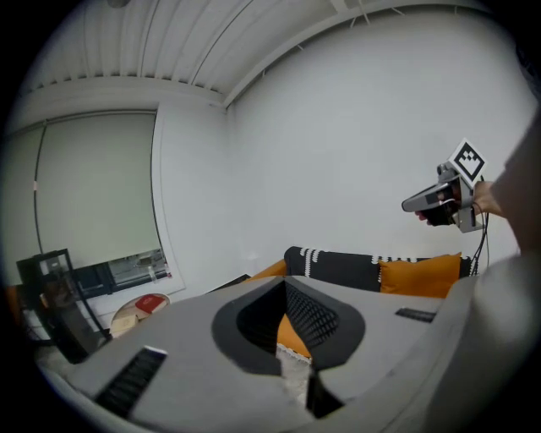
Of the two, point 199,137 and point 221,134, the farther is point 221,134.
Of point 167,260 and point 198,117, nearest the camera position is point 167,260.
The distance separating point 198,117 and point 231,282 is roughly 2.24 meters.
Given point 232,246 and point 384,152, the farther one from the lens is point 232,246.
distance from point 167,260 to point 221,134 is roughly 1.69 meters
